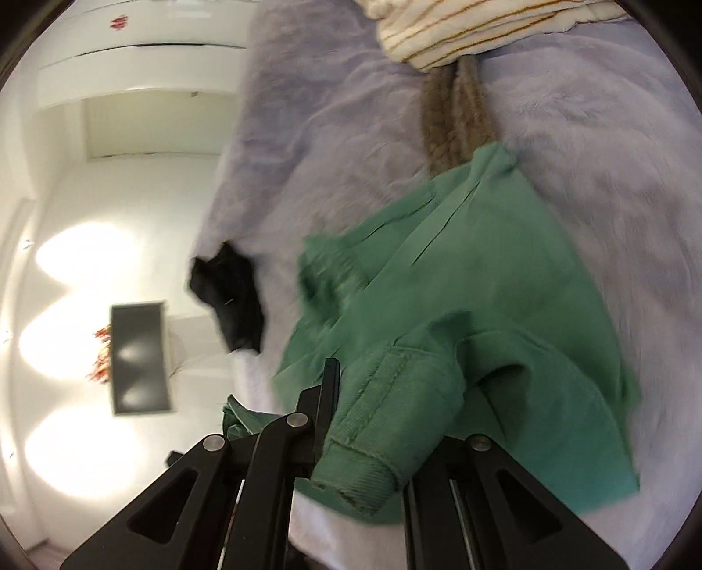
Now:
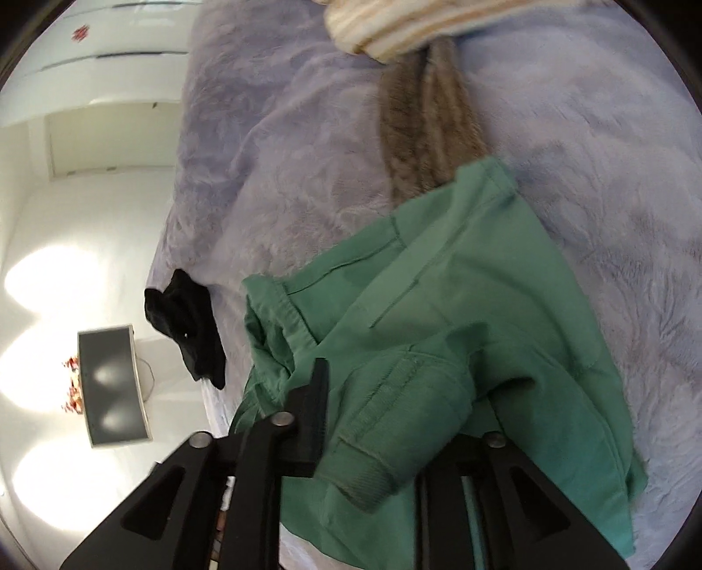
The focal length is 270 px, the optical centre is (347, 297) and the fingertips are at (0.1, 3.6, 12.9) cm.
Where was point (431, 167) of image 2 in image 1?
[457, 150]
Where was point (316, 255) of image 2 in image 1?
[368, 217]
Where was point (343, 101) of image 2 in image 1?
[393, 100]
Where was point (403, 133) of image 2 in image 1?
[438, 126]
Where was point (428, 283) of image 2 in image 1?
[455, 223]
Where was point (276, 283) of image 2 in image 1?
[334, 239]
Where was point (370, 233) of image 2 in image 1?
[413, 196]
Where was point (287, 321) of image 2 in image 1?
[342, 268]
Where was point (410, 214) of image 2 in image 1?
[442, 182]
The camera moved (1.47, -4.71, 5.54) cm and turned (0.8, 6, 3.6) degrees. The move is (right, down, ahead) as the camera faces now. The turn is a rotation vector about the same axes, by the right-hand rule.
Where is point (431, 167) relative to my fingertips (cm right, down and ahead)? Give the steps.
Match in image 1: (457, 150)
Lens distortion: too large to triangulate
Depth ≈ 13.7 cm
Right of the camera ≈ 4.9 cm
Down from the camera ≈ -7.5 cm
Offset = (right, down, depth) − fingertips = (4.9, -7.5, 13.7) − (0.1, 3.6, 12.9) = (4.8, -11.1, 0.8) cm
Is that point where the fingertips would close? no
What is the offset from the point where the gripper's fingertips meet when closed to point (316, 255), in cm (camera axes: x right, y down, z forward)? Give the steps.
Match in image 1: (368, 217)
Lens distortion: too large to triangulate
Depth ≈ 22.9 cm
Right of the camera = (x − centre x) × depth ÷ focal length = (316 − 347) × 22.9 ÷ 270 = -2.6 cm
Down from the camera = (y − centre y) × depth ÷ focal length = (255 − 297) × 22.9 ÷ 270 = -3.6 cm
Offset = (right, down, depth) − fingertips = (-2.6, -3.6, 22.9) − (0.1, 3.6, 12.9) = (-2.7, -7.2, 10.0) cm
Is that point where the fingertips would close? no
